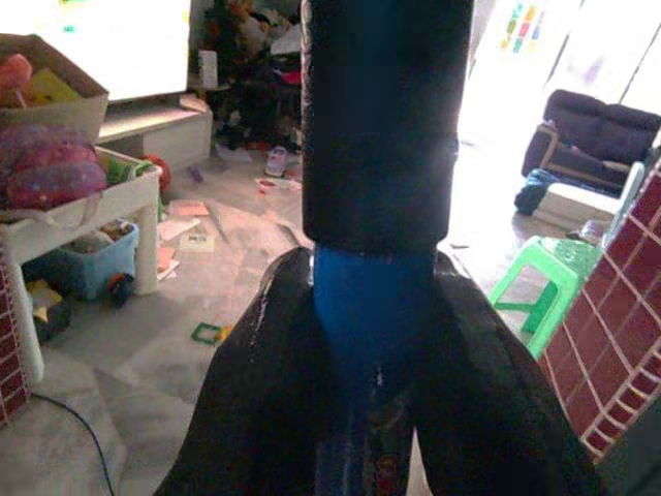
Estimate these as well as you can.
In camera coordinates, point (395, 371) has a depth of 70 mm.
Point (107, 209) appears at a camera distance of 969 mm.
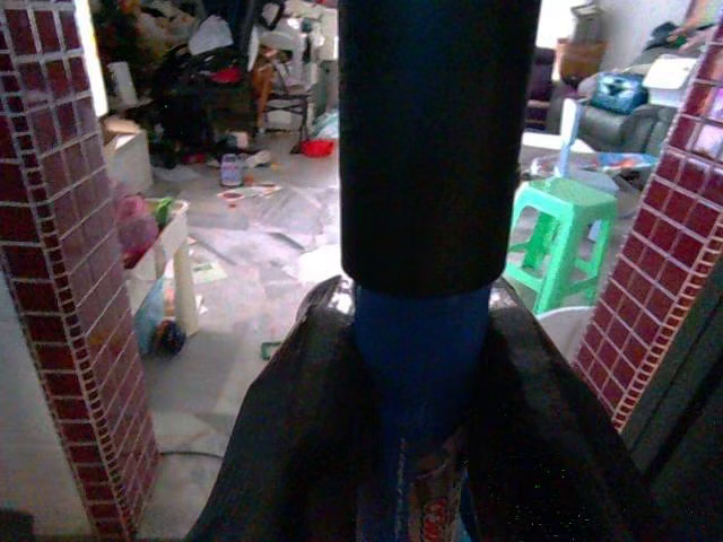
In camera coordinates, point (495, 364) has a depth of 68 mm.
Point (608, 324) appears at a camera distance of 834 mm.
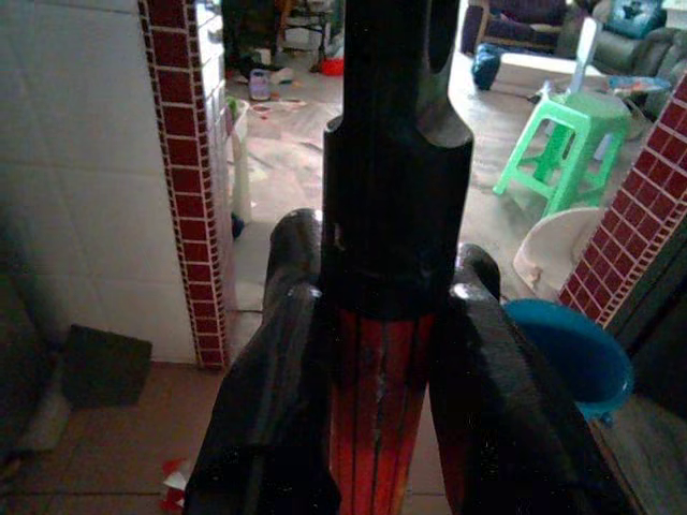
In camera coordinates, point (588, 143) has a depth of 1481 mm.
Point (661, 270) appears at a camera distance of 865 mm.
